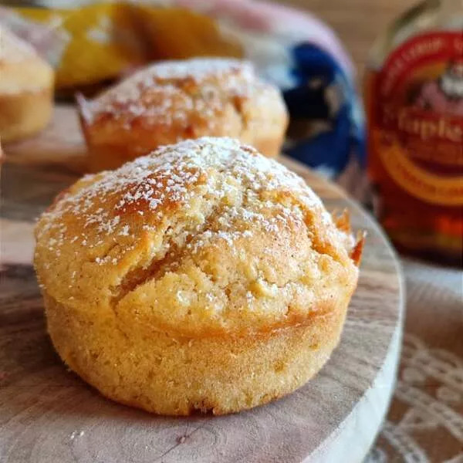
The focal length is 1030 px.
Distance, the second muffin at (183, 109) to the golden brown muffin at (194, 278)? approximately 0.118 m
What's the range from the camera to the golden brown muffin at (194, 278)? approximately 0.245 m
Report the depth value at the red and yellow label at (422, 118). approximately 0.384 m
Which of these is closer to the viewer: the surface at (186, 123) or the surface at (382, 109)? the surface at (186, 123)
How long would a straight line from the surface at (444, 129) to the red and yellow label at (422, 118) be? approximately 0.010 m
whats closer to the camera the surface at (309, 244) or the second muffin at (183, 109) the surface at (309, 244)
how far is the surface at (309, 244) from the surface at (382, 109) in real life approximately 0.154 m
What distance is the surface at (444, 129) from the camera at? approximately 0.379 m
